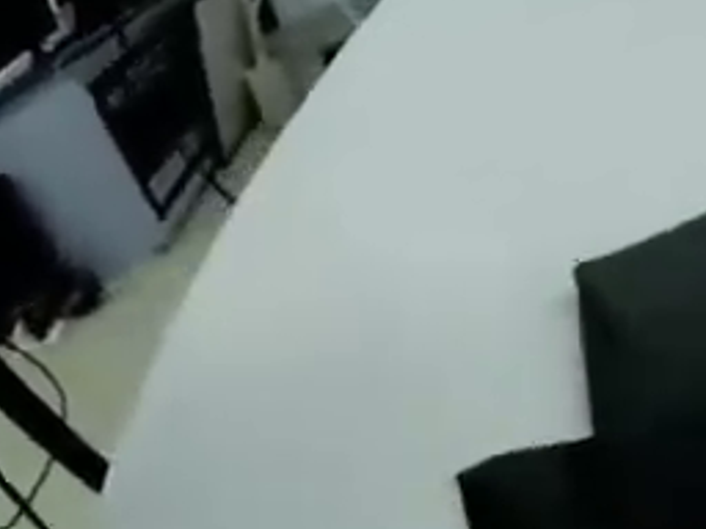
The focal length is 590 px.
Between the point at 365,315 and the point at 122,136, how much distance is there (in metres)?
1.76

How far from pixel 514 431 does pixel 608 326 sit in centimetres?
4.7

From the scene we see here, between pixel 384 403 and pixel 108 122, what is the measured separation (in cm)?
177.4

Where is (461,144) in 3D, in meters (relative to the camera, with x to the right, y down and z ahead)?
(0.058, -0.067, 0.318)

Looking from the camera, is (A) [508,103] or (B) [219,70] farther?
(B) [219,70]

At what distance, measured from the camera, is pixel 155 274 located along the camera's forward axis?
198.7cm

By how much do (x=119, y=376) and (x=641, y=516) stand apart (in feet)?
5.67

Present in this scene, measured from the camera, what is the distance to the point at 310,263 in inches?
11.17

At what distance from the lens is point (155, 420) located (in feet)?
0.81

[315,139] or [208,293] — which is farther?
[315,139]

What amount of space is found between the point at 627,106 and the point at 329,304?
19.6 cm

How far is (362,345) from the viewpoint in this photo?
22.8 cm

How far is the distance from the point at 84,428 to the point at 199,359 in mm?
1519

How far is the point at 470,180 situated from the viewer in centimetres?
28.6

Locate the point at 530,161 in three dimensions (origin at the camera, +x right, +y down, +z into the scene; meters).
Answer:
(0.087, -0.053, 0.281)

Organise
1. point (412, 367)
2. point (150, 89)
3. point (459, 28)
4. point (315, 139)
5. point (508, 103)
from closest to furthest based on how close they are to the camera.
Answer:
point (412, 367) → point (508, 103) → point (315, 139) → point (459, 28) → point (150, 89)

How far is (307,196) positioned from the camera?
1.099 ft

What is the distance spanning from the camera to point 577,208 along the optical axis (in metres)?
0.24

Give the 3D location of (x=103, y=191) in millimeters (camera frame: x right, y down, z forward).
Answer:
(-852, -244, 1830)

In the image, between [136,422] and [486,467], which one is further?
[136,422]

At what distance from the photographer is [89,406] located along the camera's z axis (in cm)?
159.7

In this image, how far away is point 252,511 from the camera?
0.19 m

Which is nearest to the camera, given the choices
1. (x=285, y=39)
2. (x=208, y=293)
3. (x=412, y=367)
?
(x=412, y=367)
